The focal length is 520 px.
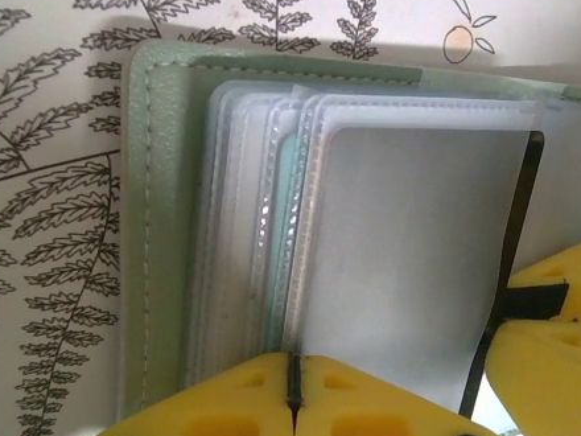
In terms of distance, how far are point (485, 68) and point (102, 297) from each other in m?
0.09

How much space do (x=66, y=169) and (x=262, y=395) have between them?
0.146 ft

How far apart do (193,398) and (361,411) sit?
24 mm

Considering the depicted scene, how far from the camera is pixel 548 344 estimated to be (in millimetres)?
101

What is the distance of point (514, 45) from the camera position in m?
0.12

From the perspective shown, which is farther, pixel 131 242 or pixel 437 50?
pixel 437 50

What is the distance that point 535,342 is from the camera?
0.10m

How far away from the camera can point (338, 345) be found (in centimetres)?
10.5

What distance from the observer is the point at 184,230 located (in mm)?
87

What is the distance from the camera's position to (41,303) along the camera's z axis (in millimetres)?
82

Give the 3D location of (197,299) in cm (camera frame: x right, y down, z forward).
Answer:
(-1.6, 1.4, 9.0)

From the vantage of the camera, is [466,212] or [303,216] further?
[466,212]

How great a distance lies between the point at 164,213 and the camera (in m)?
0.09

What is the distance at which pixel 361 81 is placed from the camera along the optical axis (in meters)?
0.10

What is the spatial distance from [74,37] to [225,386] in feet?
0.18

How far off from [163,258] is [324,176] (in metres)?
0.03

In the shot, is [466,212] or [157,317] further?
[466,212]

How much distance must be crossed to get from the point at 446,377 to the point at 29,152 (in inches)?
4.10

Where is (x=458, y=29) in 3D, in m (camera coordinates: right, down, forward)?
(0.035, -0.040, 0.106)

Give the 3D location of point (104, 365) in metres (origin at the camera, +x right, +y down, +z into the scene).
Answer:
(-0.033, 0.026, 0.091)

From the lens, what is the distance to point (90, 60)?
0.241 feet
